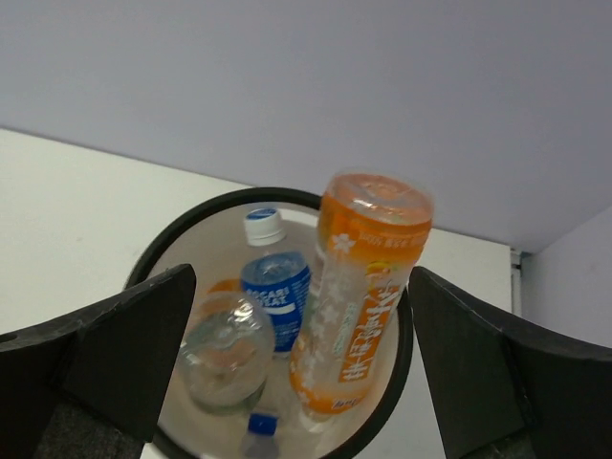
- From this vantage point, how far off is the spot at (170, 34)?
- 37 centimetres.
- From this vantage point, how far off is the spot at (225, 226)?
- 29 centimetres.
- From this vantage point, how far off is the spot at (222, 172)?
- 56 centimetres.
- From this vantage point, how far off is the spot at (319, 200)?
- 29 centimetres.
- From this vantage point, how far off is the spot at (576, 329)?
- 44 centimetres.
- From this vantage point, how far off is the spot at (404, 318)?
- 25 centimetres.
